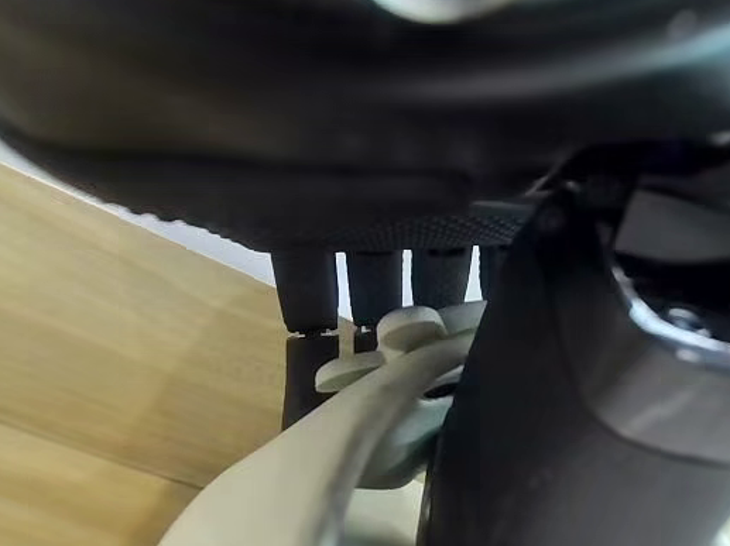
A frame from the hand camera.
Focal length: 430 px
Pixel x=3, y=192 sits 0.152 m from the camera.
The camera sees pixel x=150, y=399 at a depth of 0.147 m.
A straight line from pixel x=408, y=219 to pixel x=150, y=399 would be 0.119 m long.
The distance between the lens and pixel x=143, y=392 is 0.147 m.
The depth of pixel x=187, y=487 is 0.144 m.
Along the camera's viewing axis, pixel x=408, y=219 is 0.071 m out.
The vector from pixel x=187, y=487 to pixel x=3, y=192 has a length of 0.113 m.
